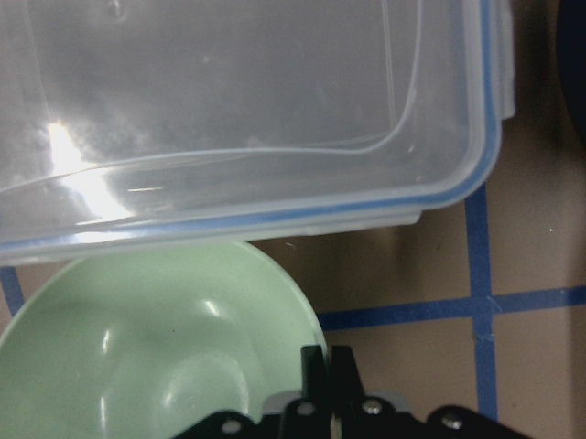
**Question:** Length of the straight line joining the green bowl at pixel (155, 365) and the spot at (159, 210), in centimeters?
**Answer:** 7.7 centimeters

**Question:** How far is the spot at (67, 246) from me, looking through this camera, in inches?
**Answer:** Roughly 6.0 inches.

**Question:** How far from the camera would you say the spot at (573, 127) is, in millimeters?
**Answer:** Somewhere near 190 millimeters.

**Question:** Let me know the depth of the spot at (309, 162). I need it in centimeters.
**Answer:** The camera is 19.9 centimeters from the spot at (309, 162).

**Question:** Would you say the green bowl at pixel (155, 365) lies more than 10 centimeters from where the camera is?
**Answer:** yes

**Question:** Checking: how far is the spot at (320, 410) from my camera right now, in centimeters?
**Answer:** 11.3 centimeters from the camera.

